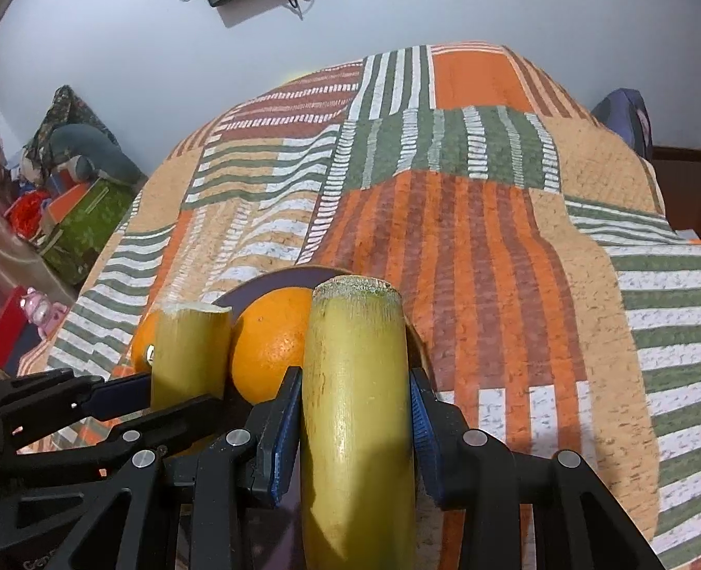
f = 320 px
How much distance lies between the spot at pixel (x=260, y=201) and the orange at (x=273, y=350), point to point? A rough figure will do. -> 23 cm
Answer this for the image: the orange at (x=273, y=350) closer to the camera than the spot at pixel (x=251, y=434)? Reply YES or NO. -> NO
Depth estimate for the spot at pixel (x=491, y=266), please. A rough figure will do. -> 18 cm
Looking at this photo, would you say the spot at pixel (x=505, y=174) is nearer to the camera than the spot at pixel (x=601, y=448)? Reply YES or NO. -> NO
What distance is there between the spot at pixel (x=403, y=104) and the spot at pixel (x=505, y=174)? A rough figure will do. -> 17 cm
